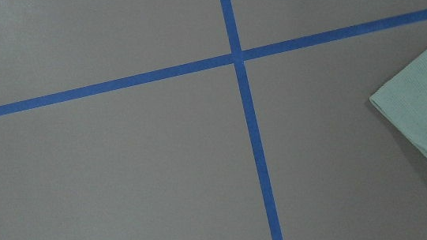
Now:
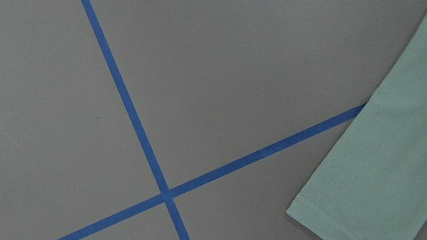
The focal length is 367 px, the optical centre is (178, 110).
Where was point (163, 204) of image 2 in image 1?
[232, 65]
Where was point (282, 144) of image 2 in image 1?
[383, 22]
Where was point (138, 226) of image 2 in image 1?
[200, 83]
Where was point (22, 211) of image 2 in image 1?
[75, 46]
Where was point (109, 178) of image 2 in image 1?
[176, 26]
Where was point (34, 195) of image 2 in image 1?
[91, 30]
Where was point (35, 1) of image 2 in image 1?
out of view
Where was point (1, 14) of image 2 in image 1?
out of view
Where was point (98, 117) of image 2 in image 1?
out of view
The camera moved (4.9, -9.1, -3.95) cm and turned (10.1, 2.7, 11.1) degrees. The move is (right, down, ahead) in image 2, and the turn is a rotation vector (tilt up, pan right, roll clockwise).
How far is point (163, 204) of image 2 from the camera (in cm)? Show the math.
Match in image 1: (232, 65)
Lens distortion: small
Without the rotation = (232, 65) rotated by (-10.1, -2.7, -11.1) degrees = (211, 122)
Parallax in y = 122 - 204 = -82 px
Pixels from centre = 122 - 110 = 12 px
Depth = (focal length * move down - pixels from centre * move ahead) / parallax = (367 * (-9.1) - 12 * (-3.95)) / (-82) = (-3339.7 - (-47.4)) / (-82) = -3292.3 / (-82) = 40.2 cm
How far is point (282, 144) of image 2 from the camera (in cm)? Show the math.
Match in image 1: (383, 22)
Lens distortion: small
Without the rotation = (383, 22) rotated by (-10.1, -2.7, -11.1) degrees = (341, 55)
Parallax in y = 55 - 144 = -89 px
Pixels from centre = 55 - 110 = -55 px
Depth = (focal length * move down - pixels from centre * move ahead) / parallax = (367 * (-9.1) - (-55) * (-3.95)) / (-89) = (-3339.7 - 217.25) / (-89) = -3556.95 / (-89) = 40.0 cm
